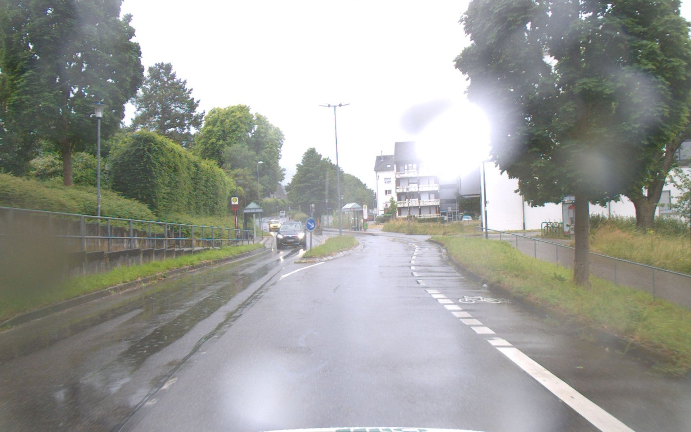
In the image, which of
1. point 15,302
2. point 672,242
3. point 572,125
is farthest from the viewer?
point 672,242

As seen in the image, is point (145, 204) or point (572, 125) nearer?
point (572, 125)

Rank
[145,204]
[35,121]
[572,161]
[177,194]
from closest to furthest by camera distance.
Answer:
[572,161], [35,121], [145,204], [177,194]

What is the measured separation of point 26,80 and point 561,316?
2099 cm

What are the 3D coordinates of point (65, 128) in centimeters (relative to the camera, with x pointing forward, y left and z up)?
(2352, 1155, 324)

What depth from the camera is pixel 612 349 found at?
7081 millimetres

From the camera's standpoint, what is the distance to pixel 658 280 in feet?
67.4

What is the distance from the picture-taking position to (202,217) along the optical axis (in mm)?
38354

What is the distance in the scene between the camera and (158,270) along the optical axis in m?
17.5

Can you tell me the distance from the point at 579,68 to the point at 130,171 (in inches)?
927

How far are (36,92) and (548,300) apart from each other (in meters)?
20.1

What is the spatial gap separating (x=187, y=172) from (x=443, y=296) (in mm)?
28150

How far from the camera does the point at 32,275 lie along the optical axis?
1217 cm

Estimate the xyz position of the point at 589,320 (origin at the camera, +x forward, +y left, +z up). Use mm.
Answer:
(8360, -3427, -1474)

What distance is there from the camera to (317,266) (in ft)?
69.5

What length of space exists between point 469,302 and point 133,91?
19.7 m

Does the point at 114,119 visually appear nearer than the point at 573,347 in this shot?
No

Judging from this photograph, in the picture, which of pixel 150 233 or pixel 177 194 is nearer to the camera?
pixel 150 233

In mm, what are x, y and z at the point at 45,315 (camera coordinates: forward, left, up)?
(10467, 5513, -1771)

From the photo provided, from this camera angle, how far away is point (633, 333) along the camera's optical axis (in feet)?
23.9

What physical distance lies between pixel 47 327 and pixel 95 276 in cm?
437

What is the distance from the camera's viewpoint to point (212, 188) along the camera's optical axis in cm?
4499

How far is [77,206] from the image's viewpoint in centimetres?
1893
